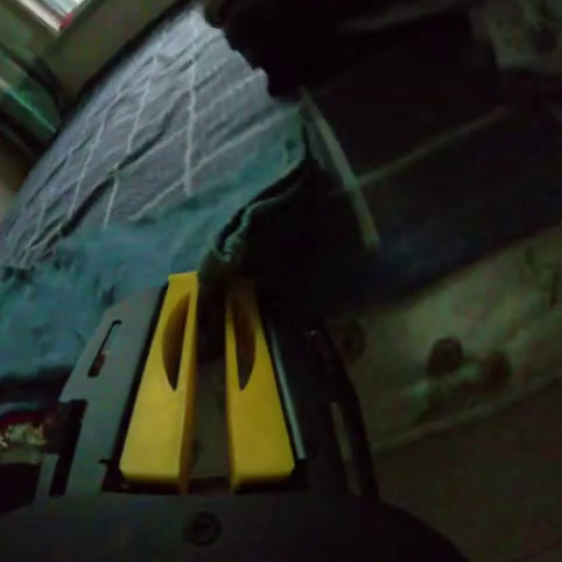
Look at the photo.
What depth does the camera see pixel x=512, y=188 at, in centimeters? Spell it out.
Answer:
twenty centimetres
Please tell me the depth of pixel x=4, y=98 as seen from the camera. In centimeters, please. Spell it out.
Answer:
one hundred thirty centimetres
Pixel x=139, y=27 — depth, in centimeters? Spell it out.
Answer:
one hundred fifty-four centimetres
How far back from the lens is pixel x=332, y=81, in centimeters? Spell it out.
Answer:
thirty-six centimetres
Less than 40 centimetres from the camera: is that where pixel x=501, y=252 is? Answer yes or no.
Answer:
yes
